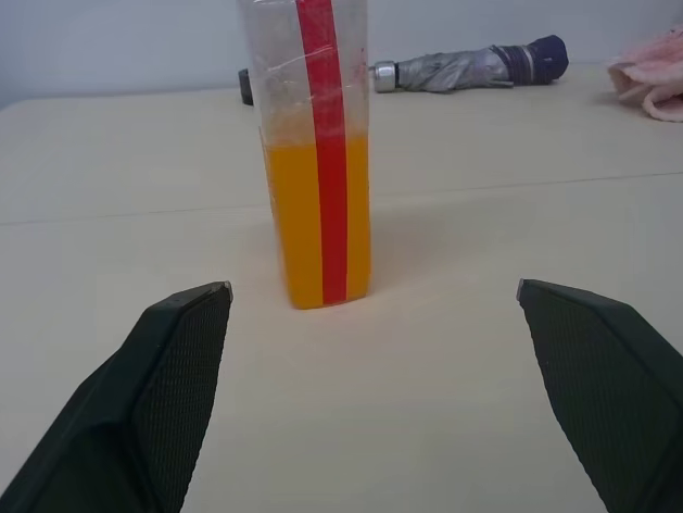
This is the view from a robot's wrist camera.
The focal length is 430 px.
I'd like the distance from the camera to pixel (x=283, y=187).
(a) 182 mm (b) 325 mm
a
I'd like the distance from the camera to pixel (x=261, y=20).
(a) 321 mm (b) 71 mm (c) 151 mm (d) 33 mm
c
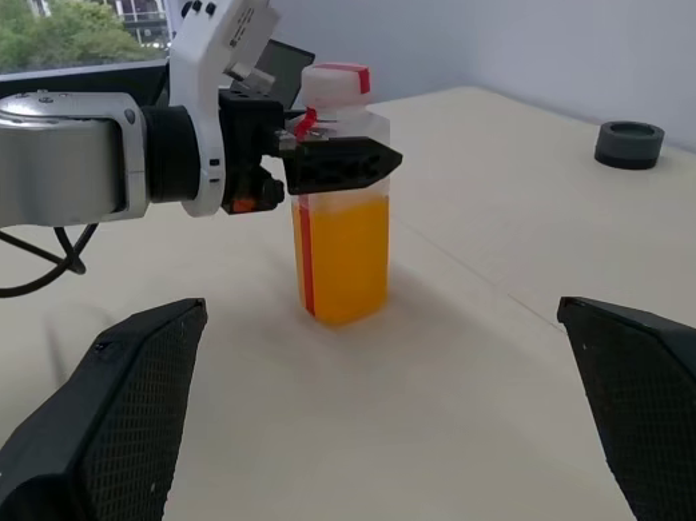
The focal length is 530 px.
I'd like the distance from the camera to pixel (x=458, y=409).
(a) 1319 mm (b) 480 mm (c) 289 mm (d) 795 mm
c
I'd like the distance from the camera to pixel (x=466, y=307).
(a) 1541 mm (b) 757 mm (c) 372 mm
c
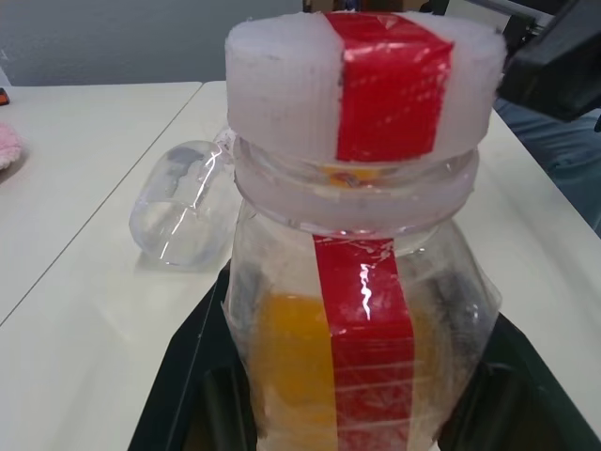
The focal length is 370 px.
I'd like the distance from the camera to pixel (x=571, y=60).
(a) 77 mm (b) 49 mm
a
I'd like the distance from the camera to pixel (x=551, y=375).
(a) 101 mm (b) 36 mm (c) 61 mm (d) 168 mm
c
